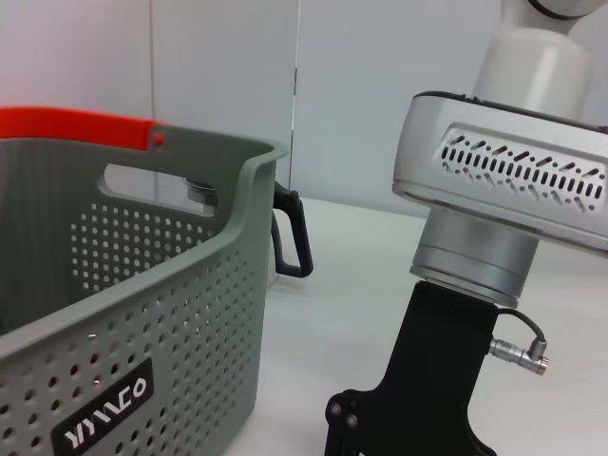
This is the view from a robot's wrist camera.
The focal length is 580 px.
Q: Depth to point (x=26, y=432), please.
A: About 21.3 centimeters
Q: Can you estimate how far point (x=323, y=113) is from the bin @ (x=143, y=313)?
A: About 69.3 centimeters
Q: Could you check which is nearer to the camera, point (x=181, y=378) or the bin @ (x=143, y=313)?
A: The bin @ (x=143, y=313)
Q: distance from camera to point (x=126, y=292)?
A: About 23.5 centimeters
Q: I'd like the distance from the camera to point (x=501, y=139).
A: About 24.0 centimeters
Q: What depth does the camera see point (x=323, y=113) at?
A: About 90.5 centimeters
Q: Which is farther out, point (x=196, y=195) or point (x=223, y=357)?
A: Point (x=196, y=195)
